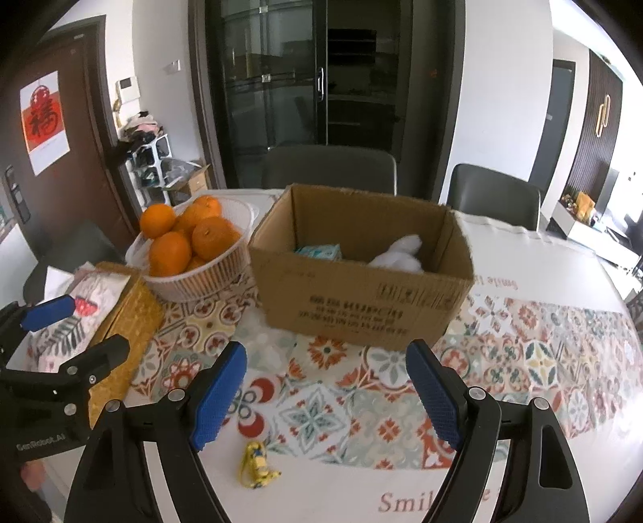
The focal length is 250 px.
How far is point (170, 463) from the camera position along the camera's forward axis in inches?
1.65

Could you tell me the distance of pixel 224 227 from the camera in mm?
344

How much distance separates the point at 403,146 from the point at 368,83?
1.582 ft

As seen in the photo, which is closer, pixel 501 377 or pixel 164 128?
pixel 501 377

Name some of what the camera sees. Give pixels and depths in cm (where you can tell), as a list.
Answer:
- brown cardboard box (362, 306): 26.0 cm
- white plush toy (402, 258): 31.6 cm
- teal tissue pack (320, 253)
- small yellow toy (257, 465): 19.6 cm

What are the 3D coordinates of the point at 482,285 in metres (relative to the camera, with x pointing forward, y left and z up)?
(0.404, -0.300, -0.015)

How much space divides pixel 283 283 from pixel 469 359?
0.282 metres

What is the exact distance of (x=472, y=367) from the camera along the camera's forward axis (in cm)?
29.2

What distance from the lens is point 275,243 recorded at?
31.6 cm

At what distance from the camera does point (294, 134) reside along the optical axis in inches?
53.52

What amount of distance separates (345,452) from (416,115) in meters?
1.644

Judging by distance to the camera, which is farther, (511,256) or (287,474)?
(511,256)

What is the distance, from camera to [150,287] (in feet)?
1.099

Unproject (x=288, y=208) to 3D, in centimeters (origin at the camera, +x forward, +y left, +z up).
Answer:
(34.4, 5.2, 9.9)

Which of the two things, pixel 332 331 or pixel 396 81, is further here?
pixel 396 81

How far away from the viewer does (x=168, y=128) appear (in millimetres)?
1266

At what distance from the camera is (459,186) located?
0.602m

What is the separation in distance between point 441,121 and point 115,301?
1575 mm
